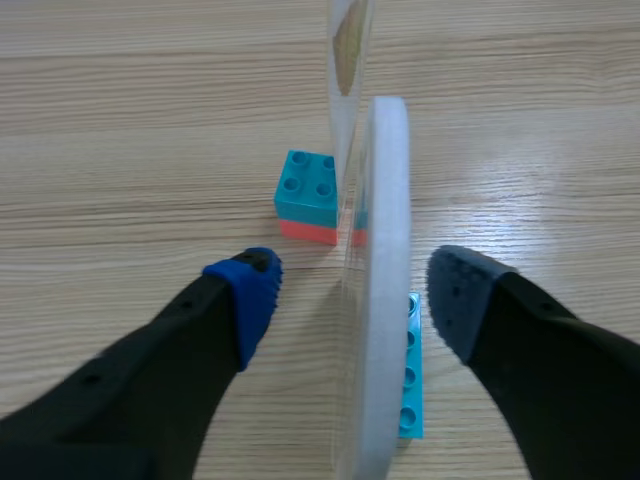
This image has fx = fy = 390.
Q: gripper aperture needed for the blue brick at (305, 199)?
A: About 29 millimeters
